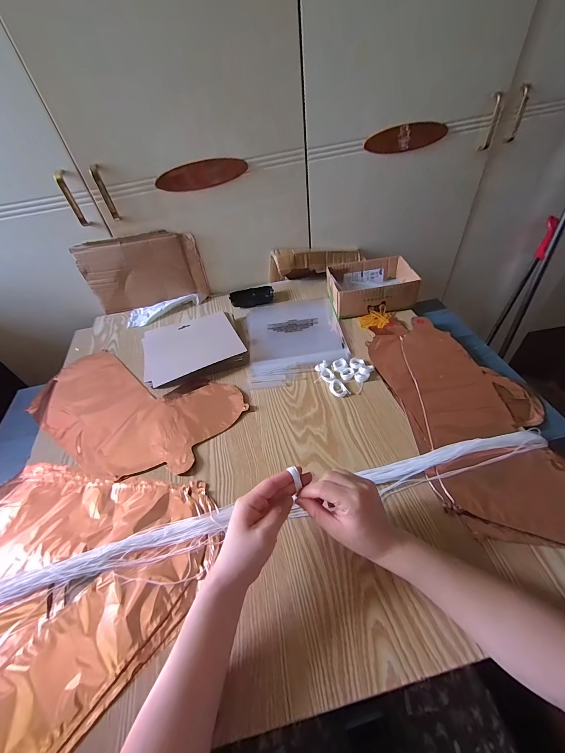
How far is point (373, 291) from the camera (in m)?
0.671
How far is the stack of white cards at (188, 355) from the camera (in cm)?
65.7
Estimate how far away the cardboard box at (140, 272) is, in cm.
74.5
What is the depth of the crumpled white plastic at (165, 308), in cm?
77.1
